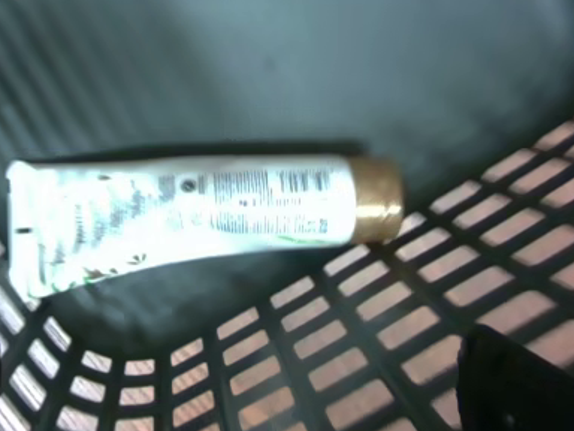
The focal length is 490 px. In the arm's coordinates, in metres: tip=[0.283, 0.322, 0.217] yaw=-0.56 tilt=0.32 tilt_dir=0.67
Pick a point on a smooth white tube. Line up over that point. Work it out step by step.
Smooth white tube: pixel (192, 214)
Where the gripper would land: (186, 197)
Offset right in the picture ≈ 0.002 m
Offset up in the picture ≈ -0.009 m
Picture right, in the arm's axes = (cos(yaw), sin(yaw)) = (cos(-0.56), sin(-0.56)) = (0.847, -0.531)
Picture up, in the arm's axes = (-sin(yaw), cos(yaw)) = (0.531, 0.847)
Move = offset right × picture right + offset up × picture up = 0.002 × (0.847, -0.531) + (-0.009) × (0.531, 0.847) = (-0.003, -0.009) m
New position = tip + move = (0.283, 0.322) + (-0.003, -0.009) = (0.280, 0.313) m
Distance to move = √((-0.003)² + (-0.009)²) = 0.009 m
Already lined up (within 0.02 m)? 0.009 < 0.02, so yes
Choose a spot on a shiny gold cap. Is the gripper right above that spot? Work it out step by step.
Shiny gold cap: pixel (377, 198)
Where the gripper would land: (186, 197)
Offset right in the picture ≈ 0.097 m
Offset up in the picture ≈ 0.001 m
Picture right, in the arm's axes = (cos(yaw), sin(yaw)) = (cos(-0.56), sin(-0.56)) = (0.847, -0.531)
Picture up, in the arm's axes = (-sin(yaw), cos(yaw)) = (0.531, 0.847)
Move = offset right × picture right + offset up × picture up = 0.097 × (0.847, -0.531) + 0.001 × (0.531, 0.847) = (0.083, -0.051) m
New position = tip + move = (0.283, 0.322) + (0.083, -0.051) = (0.366, 0.271) m
Distance to move = √(0.083² + (-0.051)²) = 0.097 m
Lined up (within 0.02 m)? 0.097 ≥ 0.02, so no
